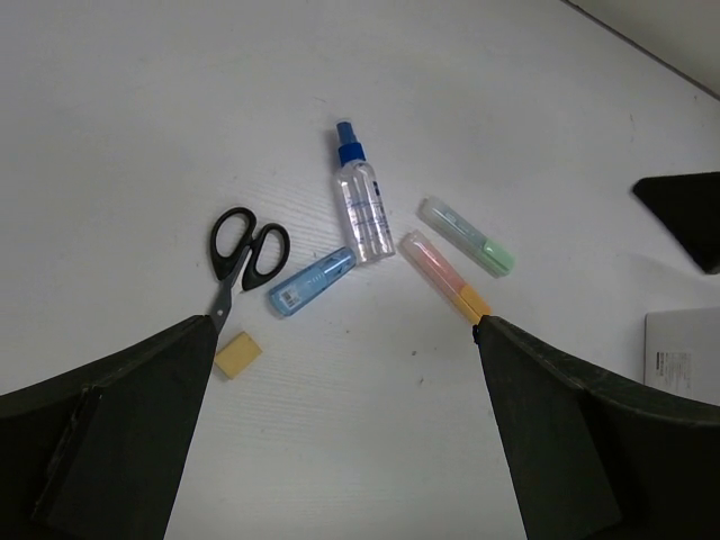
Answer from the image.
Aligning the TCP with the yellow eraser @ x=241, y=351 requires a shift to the left.
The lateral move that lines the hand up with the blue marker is 1.9 inches to the left.
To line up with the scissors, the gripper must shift left.
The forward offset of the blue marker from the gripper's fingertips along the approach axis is 5.4 inches.
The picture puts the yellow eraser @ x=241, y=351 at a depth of 13.3 inches.
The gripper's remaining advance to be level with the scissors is 5.7 inches.
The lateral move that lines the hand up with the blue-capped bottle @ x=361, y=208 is 0.2 inches to the right.
